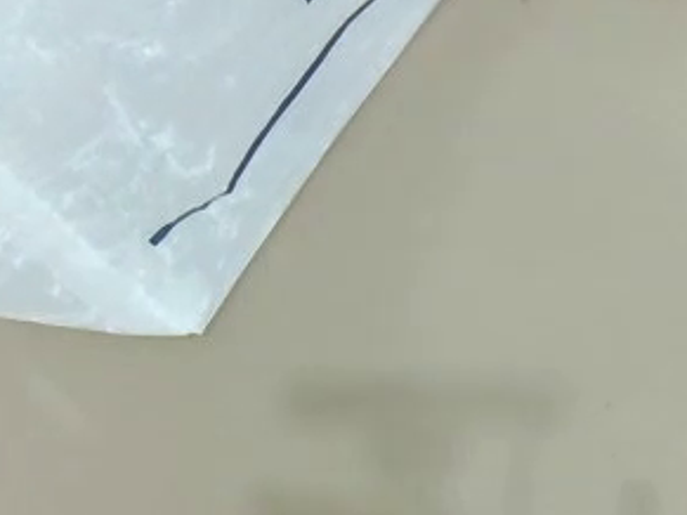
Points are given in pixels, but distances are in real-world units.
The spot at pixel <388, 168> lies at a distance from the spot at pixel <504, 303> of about 0.06m.
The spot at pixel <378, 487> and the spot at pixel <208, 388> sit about 0.06m from each other.
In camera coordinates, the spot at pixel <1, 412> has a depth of 0.27m.
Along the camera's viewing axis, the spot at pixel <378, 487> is 0.25m out.
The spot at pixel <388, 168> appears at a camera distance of 0.28m.
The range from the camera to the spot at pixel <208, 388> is 0.27m.
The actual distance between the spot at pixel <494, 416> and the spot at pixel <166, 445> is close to 0.10m.
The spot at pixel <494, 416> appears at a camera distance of 0.25m.
